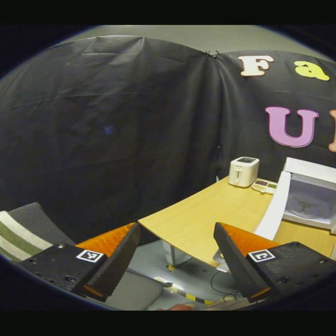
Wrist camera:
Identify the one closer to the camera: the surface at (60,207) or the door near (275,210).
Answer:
The door near (275,210) is nearer the lens.
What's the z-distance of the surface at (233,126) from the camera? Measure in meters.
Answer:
Roughly 0.894 m.
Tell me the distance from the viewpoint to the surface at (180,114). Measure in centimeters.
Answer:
I'd estimate 76.7 cm.
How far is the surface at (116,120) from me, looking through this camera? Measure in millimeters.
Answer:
Around 604 mm.
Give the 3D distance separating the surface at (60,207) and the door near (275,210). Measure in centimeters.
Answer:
Roughly 79.5 cm in a straight line.
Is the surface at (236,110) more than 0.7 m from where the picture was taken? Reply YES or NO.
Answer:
YES
